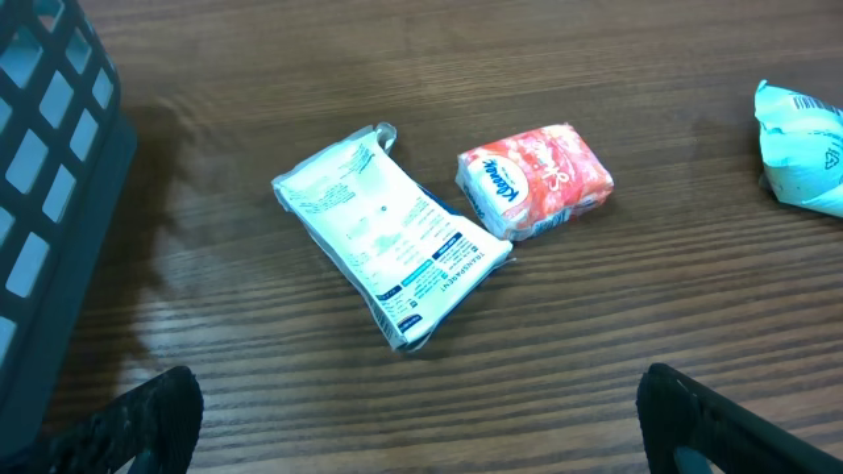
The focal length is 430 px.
[request] Approach-axis distance from fingertips to the teal packet, please. I need it in meters.
[reply] 0.176 metres in the pointing direction.
[request] would 0.058 metres of forward travel leave the gripper short of the white pouch seen at (411, 252)
True or false?
[reply] True.
[request] Give the horizontal offset in the image from the fingertips to the white pouch seen at (411, 252). I need it in meters.
[reply] Close to 0.005 metres to the left.
